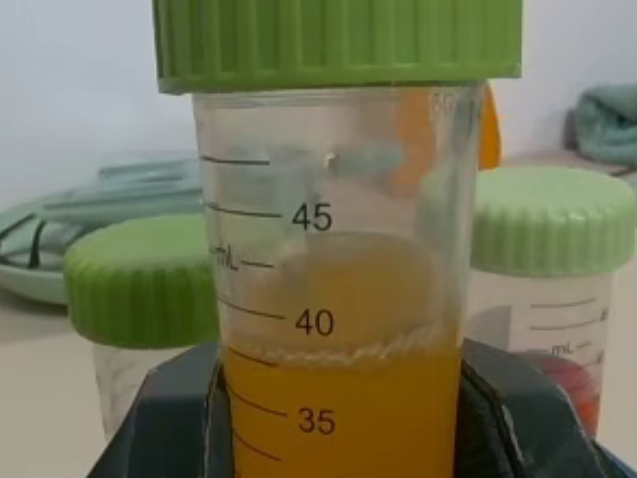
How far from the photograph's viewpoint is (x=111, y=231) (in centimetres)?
15.0

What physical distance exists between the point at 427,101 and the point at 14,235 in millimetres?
439

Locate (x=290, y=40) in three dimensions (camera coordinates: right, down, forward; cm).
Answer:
(-0.2, -1.6, 6.8)

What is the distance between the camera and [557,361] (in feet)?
0.532

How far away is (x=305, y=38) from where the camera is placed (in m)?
0.068

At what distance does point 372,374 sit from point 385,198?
1.6cm

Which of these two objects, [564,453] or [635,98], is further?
[635,98]

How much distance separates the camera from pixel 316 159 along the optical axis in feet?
0.246

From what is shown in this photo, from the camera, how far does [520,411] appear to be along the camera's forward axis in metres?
0.076

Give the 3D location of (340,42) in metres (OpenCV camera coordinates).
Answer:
(0.002, -0.015, 0.068)

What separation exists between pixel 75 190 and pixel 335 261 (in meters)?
0.493

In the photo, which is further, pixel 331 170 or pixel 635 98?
pixel 635 98

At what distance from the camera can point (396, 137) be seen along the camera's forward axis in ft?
0.247

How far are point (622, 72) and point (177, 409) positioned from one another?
28.03 inches

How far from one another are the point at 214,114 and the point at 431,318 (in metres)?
0.027

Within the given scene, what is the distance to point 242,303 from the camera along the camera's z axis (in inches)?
3.18

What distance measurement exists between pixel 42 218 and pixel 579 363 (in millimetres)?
370

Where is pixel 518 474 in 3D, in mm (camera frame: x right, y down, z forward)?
(16, 19, 69)

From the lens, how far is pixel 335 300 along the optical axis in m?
0.077

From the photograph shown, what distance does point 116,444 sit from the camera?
7.4cm
